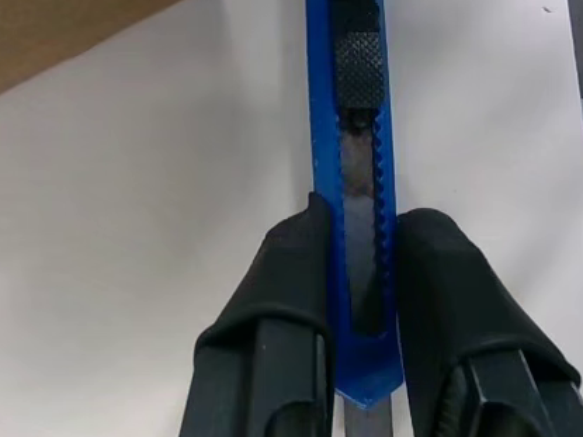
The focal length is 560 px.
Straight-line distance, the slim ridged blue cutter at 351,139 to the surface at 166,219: 4.3 centimetres.
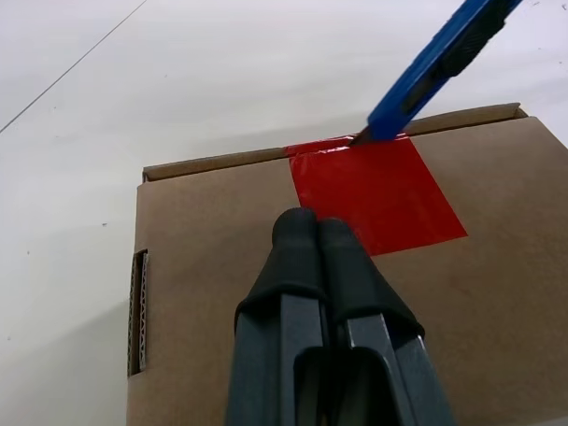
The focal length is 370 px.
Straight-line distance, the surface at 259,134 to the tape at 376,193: 11.5 centimetres.
